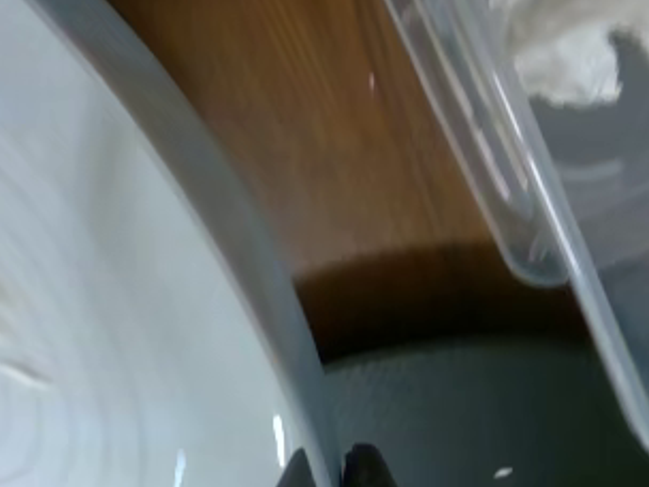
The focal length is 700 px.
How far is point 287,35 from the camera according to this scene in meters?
0.21

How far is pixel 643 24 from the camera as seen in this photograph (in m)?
0.19

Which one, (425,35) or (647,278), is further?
(647,278)

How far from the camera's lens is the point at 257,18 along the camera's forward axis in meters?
0.20

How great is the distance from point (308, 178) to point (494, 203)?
0.07 m

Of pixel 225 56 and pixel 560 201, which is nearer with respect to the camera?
pixel 225 56

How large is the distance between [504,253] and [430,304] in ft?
0.12

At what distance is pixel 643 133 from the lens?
0.756 feet

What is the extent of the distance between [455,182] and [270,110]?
70 mm

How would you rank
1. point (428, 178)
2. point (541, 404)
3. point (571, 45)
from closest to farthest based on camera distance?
point (571, 45)
point (428, 178)
point (541, 404)

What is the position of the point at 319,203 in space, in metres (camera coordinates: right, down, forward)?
(-0.002, -0.014, 0.240)

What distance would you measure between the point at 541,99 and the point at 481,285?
0.08 metres

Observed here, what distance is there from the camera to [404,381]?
0.936 feet

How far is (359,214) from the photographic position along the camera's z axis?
0.802ft

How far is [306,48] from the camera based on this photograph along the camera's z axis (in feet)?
0.69

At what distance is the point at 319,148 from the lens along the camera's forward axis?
0.23m

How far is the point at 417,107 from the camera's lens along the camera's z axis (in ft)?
0.74

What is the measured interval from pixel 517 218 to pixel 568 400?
10.5 cm

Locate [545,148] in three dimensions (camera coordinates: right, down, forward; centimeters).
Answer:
(7.4, -3.2, 23.0)

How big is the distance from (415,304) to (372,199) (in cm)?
5.1

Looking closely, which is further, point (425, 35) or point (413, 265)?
point (413, 265)

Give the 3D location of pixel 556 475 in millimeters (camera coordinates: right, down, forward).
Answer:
(113, 113, 334)

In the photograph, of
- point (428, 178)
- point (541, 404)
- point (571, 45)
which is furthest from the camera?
point (541, 404)
